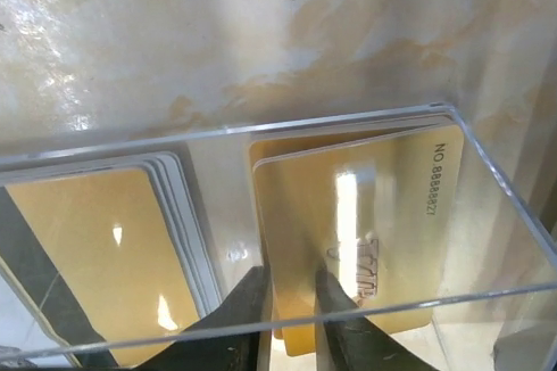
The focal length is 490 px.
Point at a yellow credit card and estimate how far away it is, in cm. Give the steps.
Location: (355, 198)
Endpoints: (263, 238), (448, 211)
Apparent size = √((448 − 263)² + (238 − 211)²) = 187 px
Actual size ≈ 5.4 cm
Depth = focal length × actual size ÷ apparent size = 490 × 5.4 ÷ 187 = 14.1 cm
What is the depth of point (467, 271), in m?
0.157
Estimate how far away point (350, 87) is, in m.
0.122
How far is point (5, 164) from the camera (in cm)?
12.9
